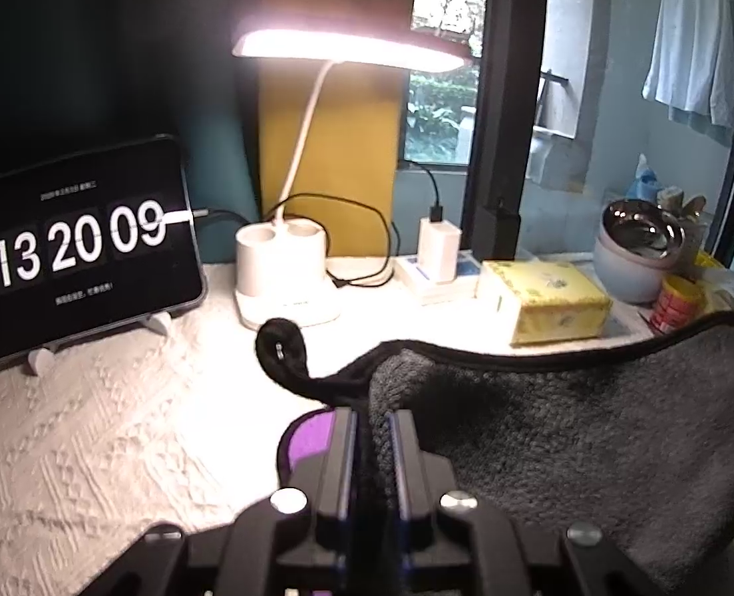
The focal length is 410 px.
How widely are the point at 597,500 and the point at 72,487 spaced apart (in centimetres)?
29.8

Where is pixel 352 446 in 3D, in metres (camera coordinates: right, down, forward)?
(-0.004, 0.038, 0.098)

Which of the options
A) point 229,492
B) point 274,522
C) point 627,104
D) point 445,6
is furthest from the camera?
point 627,104

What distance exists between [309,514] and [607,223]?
1.733 feet

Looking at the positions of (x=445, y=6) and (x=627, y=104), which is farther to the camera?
(x=627, y=104)

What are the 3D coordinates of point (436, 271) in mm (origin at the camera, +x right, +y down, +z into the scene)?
(73, -28, 422)

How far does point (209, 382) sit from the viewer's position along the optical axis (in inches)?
12.11

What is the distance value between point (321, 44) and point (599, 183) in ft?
8.168

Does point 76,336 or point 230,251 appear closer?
point 76,336

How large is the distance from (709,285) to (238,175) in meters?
0.581

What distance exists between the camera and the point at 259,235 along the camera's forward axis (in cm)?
40.7

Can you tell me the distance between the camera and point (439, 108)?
2.098 metres

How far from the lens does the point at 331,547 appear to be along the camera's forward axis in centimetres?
6.8

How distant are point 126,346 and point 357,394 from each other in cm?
30.0

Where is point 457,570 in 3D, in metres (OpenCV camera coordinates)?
(0.017, 0.049, 0.061)

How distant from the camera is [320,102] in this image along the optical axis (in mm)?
350

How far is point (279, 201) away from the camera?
1.370ft

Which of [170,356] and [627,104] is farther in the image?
[627,104]

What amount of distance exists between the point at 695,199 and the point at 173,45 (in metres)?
0.710

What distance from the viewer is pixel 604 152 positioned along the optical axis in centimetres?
204.4

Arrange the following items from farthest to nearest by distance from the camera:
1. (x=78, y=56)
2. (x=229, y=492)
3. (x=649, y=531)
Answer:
(x=78, y=56) → (x=229, y=492) → (x=649, y=531)

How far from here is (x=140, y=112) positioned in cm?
34.3

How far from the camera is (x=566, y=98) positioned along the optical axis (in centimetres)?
197.3
